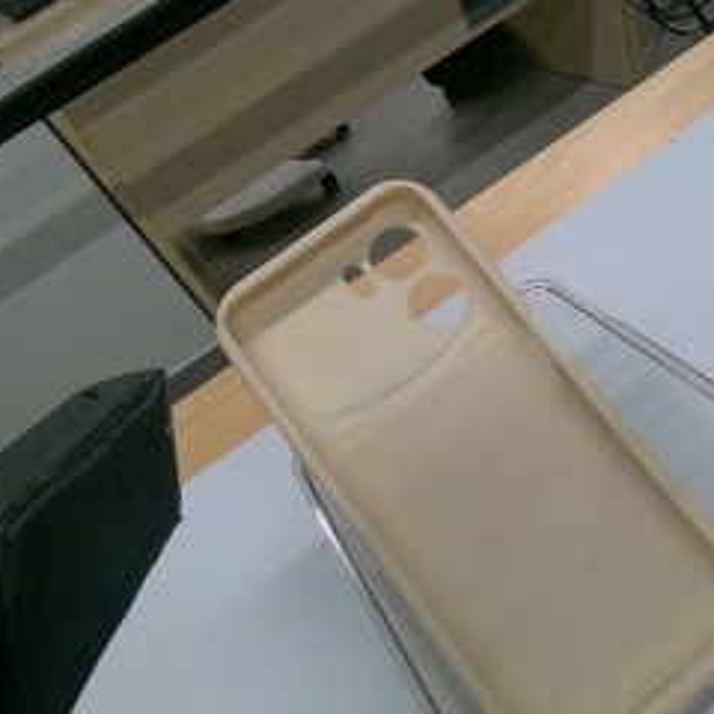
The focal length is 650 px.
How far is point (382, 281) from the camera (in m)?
0.209
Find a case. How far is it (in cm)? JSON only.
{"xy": [578, 587], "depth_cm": 18.2}
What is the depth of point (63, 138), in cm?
113.4
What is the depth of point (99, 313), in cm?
128.7
